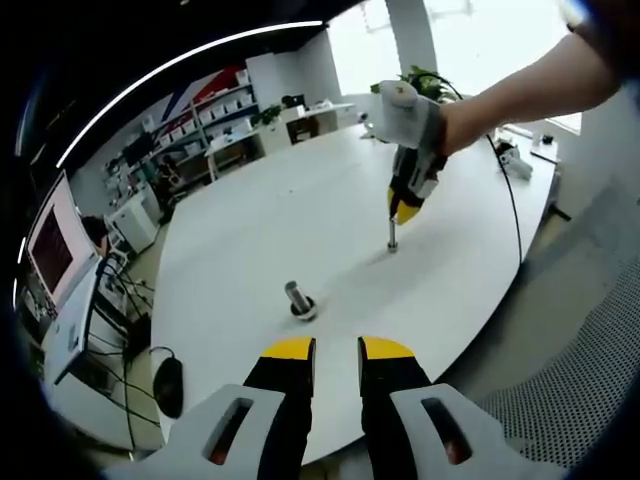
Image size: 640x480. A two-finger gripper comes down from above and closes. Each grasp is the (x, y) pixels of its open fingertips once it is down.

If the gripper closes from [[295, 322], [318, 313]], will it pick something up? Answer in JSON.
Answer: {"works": false, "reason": "misses"}

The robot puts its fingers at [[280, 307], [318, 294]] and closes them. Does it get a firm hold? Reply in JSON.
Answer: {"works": true}

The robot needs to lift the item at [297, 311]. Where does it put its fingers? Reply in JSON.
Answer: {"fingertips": [[286, 307], [311, 293]]}

